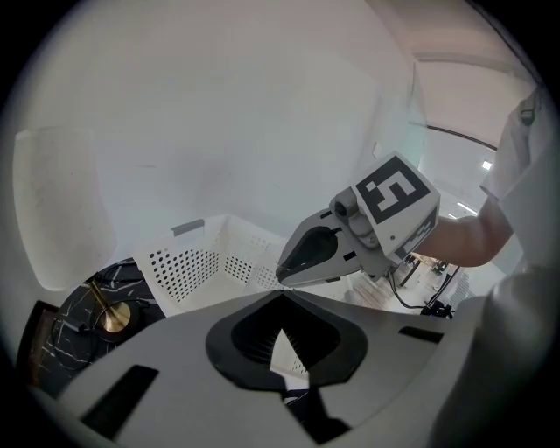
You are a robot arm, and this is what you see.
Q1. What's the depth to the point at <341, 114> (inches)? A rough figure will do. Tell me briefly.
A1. Seen from the camera, the point at <341, 114> lies at a depth of 18 inches.

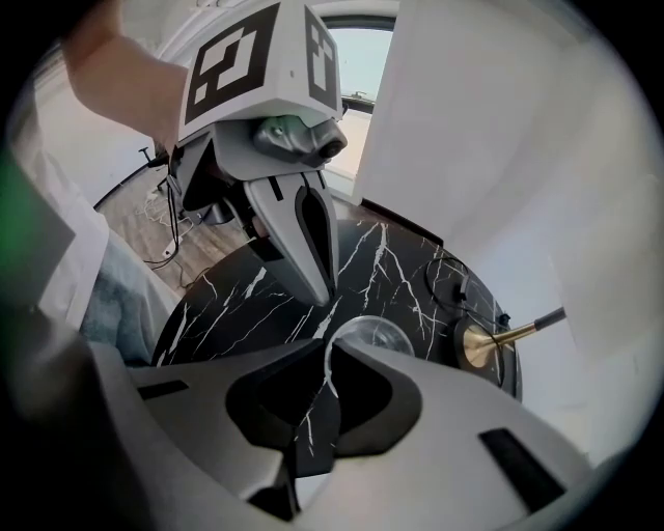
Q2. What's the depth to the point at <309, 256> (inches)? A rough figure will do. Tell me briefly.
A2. Seen from the camera, the point at <309, 256> lies at a depth of 4 inches.

